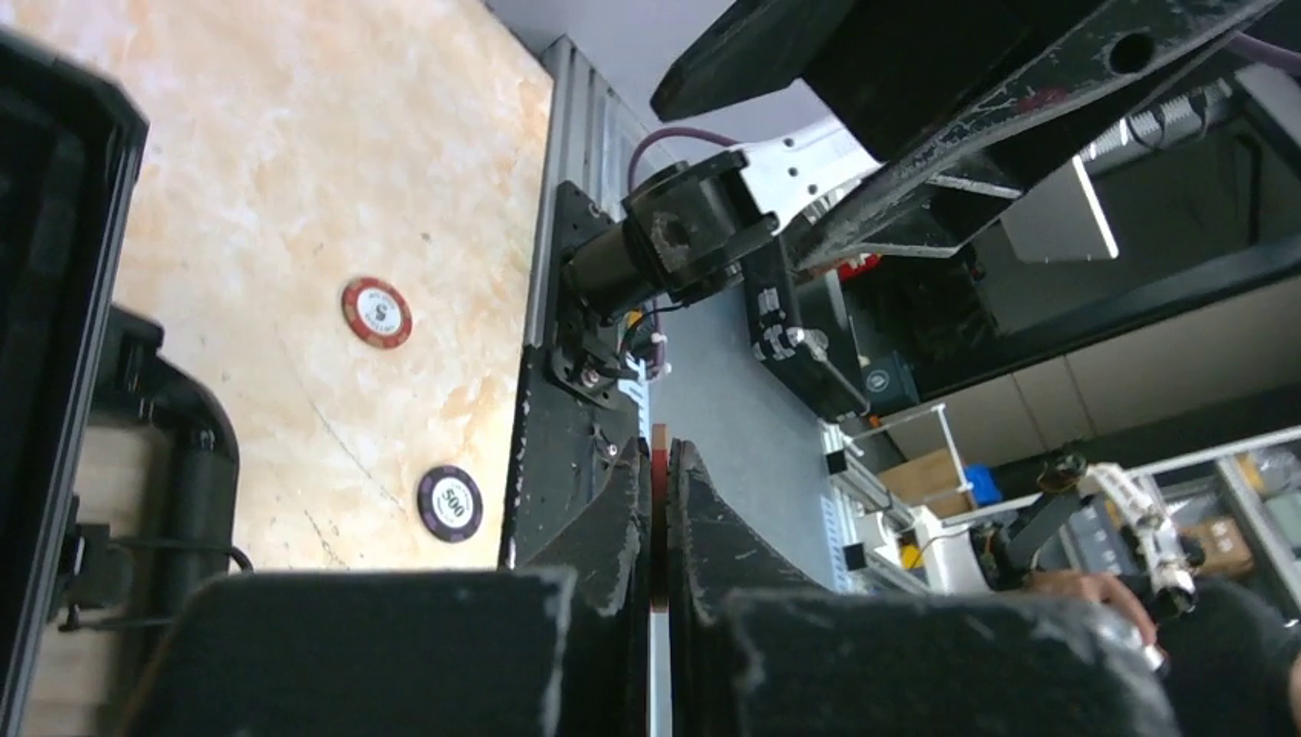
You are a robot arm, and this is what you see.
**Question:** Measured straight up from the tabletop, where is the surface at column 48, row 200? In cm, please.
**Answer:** 4.5 centimeters

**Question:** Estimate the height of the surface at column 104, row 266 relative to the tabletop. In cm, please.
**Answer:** 5.4 centimeters

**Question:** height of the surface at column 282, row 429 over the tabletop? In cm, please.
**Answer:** 0.0 centimeters

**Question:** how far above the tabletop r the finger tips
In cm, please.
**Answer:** 19.8 centimeters

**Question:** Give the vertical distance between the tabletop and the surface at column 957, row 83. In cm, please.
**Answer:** 28.4 centimeters

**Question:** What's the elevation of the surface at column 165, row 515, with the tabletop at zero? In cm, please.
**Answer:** 1.9 centimeters

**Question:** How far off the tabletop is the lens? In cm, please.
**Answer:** 27.6 centimeters

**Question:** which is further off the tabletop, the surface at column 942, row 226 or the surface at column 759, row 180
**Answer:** The surface at column 942, row 226

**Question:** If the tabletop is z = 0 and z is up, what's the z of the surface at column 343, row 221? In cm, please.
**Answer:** 0.0 centimeters

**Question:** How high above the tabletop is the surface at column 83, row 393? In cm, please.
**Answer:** 5.5 centimeters

